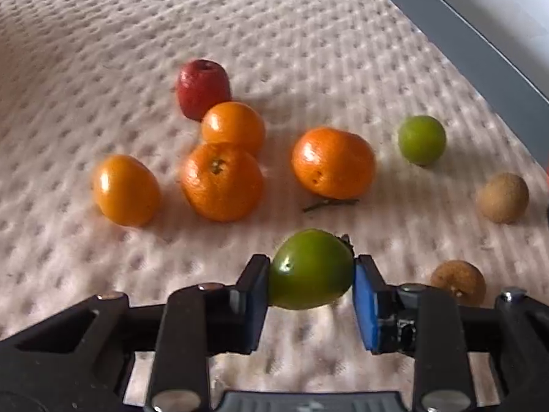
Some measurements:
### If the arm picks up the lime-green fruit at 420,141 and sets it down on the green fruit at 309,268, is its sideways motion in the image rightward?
no

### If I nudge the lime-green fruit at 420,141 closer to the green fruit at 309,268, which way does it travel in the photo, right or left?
left

